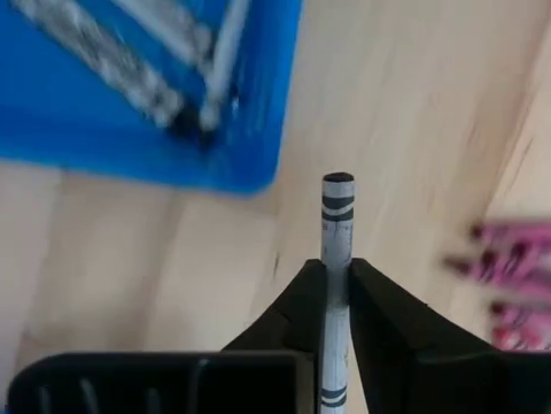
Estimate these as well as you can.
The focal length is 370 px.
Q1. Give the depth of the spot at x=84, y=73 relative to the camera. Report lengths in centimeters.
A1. 15.2cm

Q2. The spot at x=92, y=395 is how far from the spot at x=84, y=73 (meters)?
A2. 0.147m

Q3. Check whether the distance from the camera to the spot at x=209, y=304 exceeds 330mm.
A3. no

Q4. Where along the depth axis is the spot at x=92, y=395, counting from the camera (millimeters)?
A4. 36mm

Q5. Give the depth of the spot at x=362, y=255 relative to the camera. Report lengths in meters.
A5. 0.168m

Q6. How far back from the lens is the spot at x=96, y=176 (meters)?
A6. 0.160m

